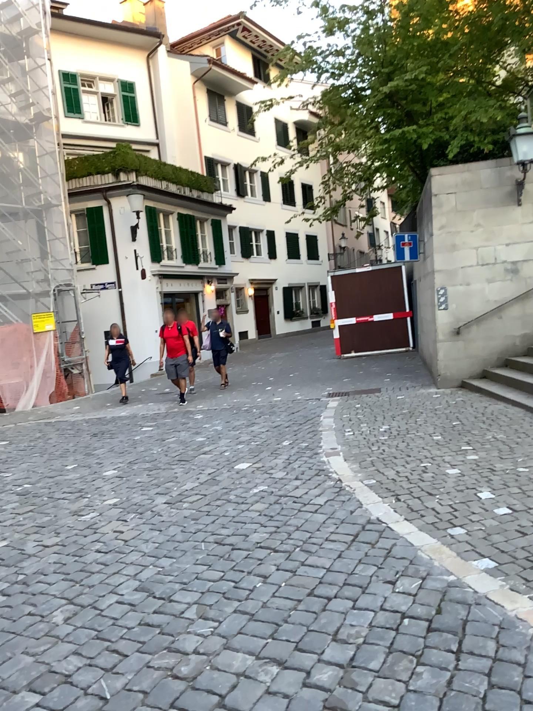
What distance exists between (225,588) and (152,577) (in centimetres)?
47

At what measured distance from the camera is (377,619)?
2652mm

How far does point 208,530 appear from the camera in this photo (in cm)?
396

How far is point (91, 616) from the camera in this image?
2.90 meters

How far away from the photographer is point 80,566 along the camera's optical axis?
352 cm

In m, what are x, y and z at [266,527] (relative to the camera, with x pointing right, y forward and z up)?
(0.01, 3.94, -1.20)

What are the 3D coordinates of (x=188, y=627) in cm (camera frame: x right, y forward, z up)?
(-35, 273, -129)

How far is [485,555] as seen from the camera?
10.5 ft

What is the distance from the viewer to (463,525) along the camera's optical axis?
3645 mm

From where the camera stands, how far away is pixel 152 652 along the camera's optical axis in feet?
8.36

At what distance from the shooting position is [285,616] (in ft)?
9.01

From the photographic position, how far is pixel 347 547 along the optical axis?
350 cm

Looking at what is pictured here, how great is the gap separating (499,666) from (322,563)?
3.91 ft

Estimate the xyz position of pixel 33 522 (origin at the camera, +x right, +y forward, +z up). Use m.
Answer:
(-1.73, 4.40, -1.30)
